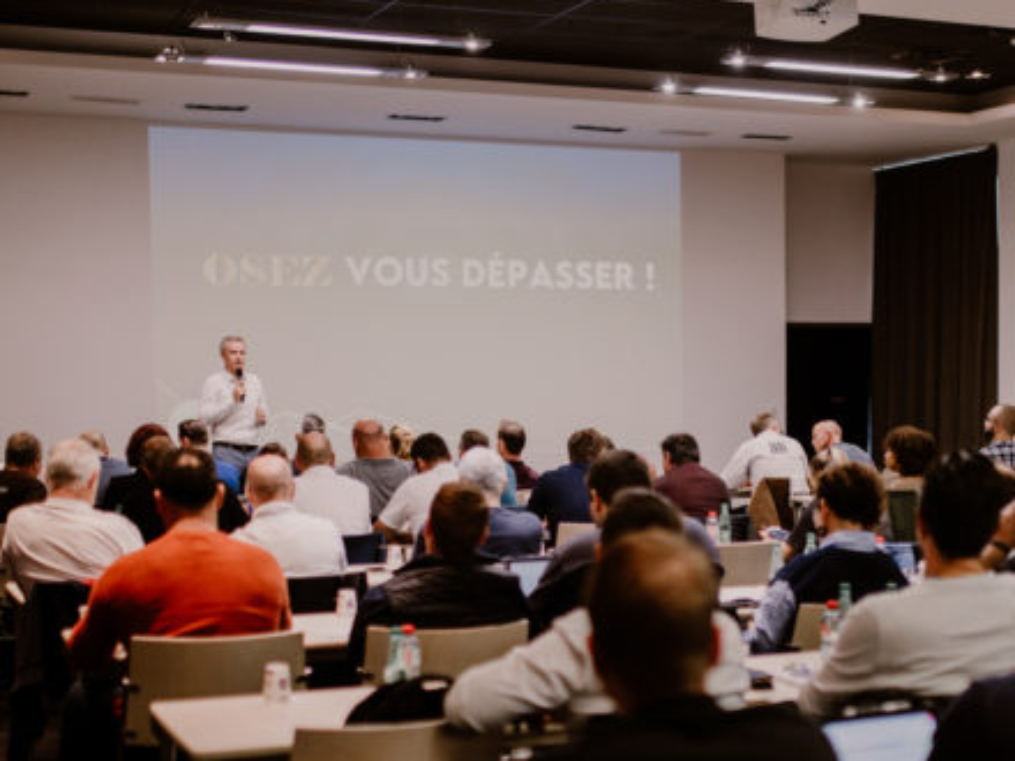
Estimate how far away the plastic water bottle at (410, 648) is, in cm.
440.6
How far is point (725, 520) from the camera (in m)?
8.520
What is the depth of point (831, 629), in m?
4.844
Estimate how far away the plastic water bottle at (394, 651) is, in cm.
448.4
